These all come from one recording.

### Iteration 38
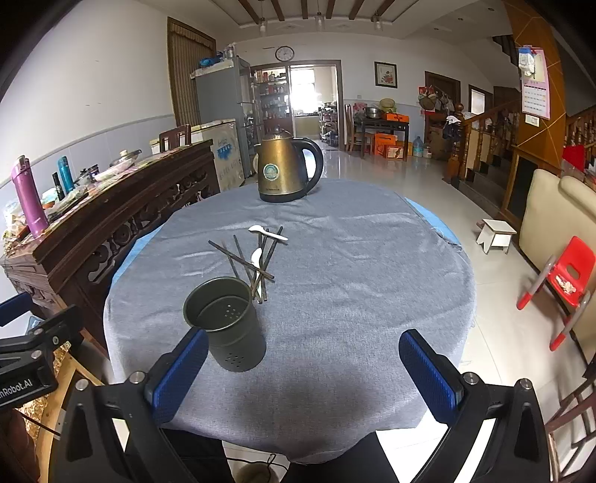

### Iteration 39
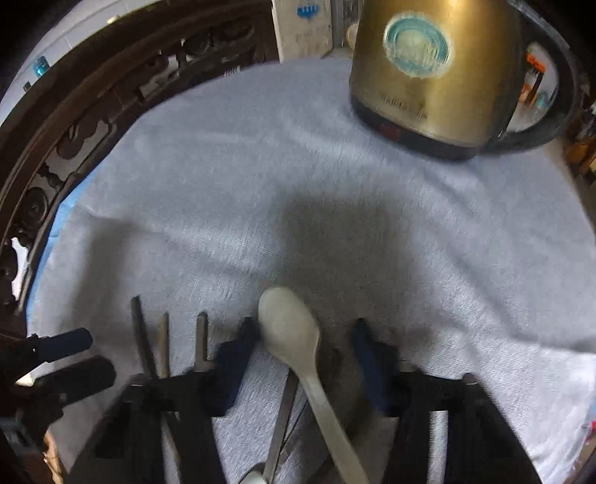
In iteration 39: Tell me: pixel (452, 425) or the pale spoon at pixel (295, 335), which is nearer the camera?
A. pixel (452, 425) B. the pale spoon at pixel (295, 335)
A

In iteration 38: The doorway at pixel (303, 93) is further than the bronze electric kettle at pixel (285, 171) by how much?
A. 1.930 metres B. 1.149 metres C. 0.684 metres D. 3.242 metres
D

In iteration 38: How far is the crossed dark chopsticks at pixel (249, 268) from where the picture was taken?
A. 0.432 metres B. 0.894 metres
A

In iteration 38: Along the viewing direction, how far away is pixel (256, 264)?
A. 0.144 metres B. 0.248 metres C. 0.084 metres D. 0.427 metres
D

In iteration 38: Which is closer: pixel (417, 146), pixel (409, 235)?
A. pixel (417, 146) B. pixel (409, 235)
B

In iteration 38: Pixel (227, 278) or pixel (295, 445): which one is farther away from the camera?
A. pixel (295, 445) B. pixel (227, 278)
B

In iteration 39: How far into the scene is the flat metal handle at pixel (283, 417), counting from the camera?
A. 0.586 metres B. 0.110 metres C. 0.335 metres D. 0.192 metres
B

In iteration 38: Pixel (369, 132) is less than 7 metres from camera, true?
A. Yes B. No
A

